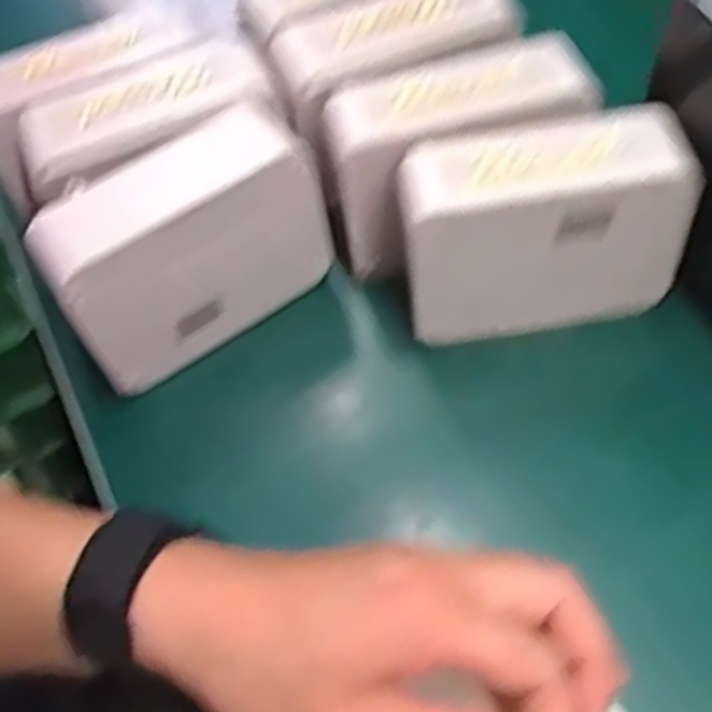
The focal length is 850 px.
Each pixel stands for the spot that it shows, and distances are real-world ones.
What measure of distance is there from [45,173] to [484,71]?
207 millimetres

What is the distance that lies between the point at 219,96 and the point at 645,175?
0.198m

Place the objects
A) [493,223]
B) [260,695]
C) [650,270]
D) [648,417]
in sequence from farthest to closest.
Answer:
1. [648,417]
2. [650,270]
3. [493,223]
4. [260,695]

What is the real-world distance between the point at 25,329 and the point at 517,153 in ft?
0.960

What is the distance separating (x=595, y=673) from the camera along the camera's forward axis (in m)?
0.289

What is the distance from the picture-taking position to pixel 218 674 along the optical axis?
0.276 metres

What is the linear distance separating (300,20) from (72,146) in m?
0.133

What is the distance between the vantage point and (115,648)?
28.4 cm

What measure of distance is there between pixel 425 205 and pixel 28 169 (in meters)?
0.185

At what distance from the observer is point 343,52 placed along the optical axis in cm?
40.9

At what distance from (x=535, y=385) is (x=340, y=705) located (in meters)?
0.248

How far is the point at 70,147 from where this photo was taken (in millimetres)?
391

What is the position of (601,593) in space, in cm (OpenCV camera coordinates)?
(13.9, 13.4, 48.2)

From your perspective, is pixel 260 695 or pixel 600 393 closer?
pixel 260 695

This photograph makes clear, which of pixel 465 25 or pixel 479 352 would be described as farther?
pixel 479 352

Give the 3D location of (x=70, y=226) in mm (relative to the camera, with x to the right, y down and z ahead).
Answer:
(-125, -57, 373)

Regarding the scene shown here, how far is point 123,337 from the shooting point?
1.311ft

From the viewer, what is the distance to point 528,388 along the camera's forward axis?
1.558 ft

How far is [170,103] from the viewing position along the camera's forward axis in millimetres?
403

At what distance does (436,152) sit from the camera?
1.225 ft

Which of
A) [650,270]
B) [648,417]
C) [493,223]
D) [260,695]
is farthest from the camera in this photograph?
[648,417]

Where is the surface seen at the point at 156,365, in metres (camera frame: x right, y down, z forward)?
(-0.099, 0.004, 0.426)

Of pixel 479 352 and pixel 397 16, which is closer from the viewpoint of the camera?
pixel 397 16
